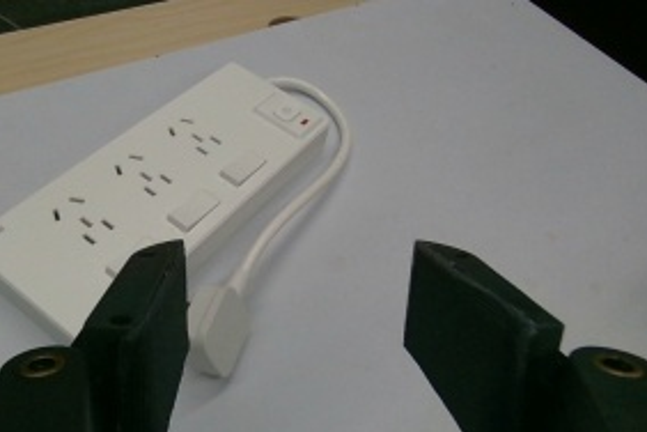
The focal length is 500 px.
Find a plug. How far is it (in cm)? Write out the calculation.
Pixel: (219, 318)
Edges: (219, 286), (219, 375)
Size in the image = 375 − 286 = 89 px
True size ≈ 4.2 cm
Distance from the camera = focal length × true size ÷ size in the image = 500 × 4.2 ÷ 89 = 23.6 cm
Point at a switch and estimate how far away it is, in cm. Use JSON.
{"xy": [200, 203], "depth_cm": 27.1}
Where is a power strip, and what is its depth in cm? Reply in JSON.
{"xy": [177, 180], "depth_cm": 27.9}
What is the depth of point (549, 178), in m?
0.361
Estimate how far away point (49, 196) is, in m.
0.262
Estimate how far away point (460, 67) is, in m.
0.420
